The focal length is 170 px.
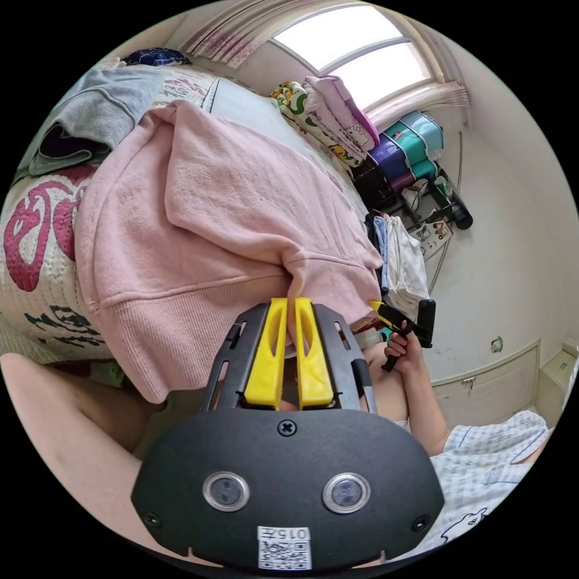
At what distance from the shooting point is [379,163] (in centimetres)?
177.5

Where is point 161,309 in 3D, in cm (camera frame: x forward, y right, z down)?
(12.9, -12.0, 1.3)

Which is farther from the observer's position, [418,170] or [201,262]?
[418,170]

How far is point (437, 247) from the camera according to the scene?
6.973 ft

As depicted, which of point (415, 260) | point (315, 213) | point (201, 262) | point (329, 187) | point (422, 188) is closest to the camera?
point (201, 262)

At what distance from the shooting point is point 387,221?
0.84 m

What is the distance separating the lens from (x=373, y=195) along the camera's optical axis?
7.496ft

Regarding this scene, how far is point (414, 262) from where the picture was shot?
0.78 meters

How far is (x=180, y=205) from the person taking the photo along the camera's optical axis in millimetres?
146

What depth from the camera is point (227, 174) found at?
184 millimetres

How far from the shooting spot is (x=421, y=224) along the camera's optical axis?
2.02 m

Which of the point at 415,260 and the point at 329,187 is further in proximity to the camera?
the point at 415,260

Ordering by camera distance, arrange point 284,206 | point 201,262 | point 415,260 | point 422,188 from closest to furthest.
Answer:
point 201,262
point 284,206
point 415,260
point 422,188

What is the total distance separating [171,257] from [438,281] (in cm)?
324.9

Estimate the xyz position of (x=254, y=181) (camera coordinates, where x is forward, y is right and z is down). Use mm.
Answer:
(220, -55, -173)

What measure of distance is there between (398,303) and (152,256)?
3.030 ft

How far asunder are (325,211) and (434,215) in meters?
2.61

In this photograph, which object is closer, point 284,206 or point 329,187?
point 284,206

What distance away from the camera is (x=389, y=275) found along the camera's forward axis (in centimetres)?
74.1

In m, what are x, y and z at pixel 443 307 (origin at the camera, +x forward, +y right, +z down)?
(2.084, 2.470, 0.191)

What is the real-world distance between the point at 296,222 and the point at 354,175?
245.0 cm

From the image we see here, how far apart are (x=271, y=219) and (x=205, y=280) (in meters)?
0.13

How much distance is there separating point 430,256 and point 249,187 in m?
3.19
